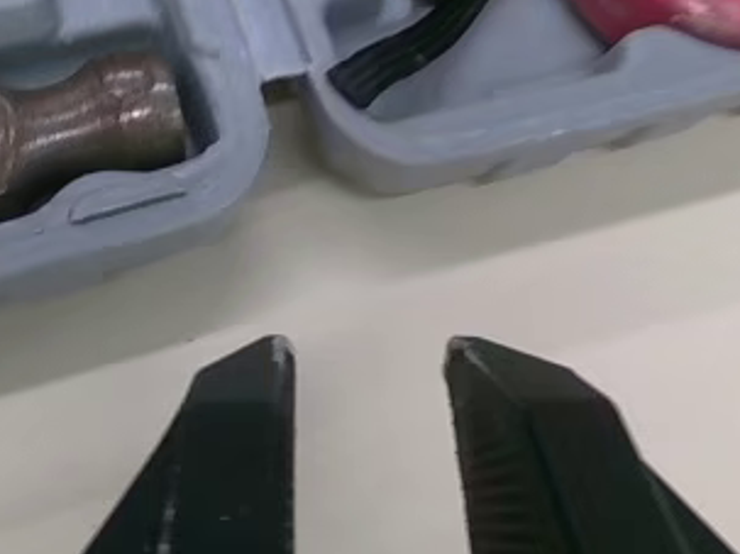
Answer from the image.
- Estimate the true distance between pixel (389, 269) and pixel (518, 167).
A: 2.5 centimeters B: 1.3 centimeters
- A
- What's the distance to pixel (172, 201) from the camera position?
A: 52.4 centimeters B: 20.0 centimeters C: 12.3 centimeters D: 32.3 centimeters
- C
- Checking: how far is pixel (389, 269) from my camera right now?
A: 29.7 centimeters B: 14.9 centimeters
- B
